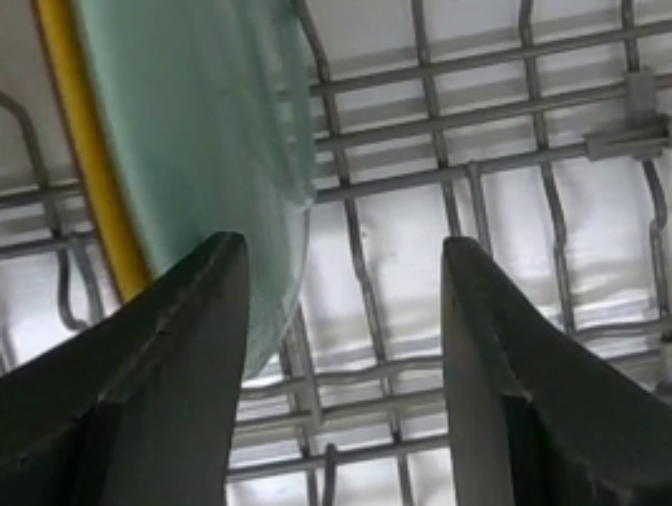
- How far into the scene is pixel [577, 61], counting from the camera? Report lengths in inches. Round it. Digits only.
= 11
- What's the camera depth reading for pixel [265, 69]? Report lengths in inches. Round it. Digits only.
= 7
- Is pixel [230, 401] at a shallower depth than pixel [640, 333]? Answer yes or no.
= Yes
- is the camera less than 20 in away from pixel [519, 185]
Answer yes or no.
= Yes
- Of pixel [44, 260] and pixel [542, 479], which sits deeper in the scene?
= pixel [44, 260]
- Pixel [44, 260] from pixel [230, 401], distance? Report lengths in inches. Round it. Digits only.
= 7
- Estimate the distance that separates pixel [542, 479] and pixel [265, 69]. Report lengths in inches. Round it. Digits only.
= 5
